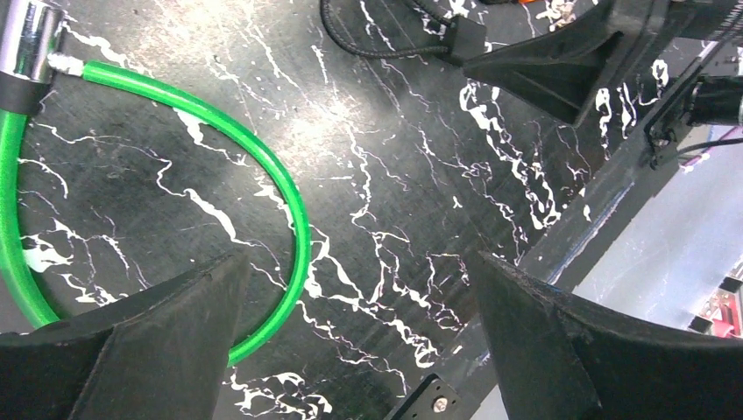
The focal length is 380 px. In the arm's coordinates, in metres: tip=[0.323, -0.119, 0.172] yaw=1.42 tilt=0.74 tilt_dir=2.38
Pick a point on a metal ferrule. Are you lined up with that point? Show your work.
Metal ferrule: at (31, 45)
Going straight down, the gripper lands at: (262, 184)
Gap right in the image ~ -0.115 m
Gap up in the image ~ 0.086 m
Image right, in the arm's axes = (cos(yaw), sin(yaw)) = (cos(1.42), sin(1.42)) = (0.150, 0.989)
Image up, in the arm's axes = (-sin(yaw), cos(yaw)) = (-0.989, 0.150)
Move = gap right * image right + gap up * image up = -0.115 * (0.150, 0.989) + 0.086 * (-0.989, 0.150) = (-0.102, -0.101) m
New position = tip + move = (0.323, -0.119) + (-0.102, -0.101) = (0.221, -0.220) m
Length of the move = sqrt((-0.102)**2 + (-0.101)**2) = 0.144 m
Lined up (within 0.02 m)? 0.144 >= 0.02, so no
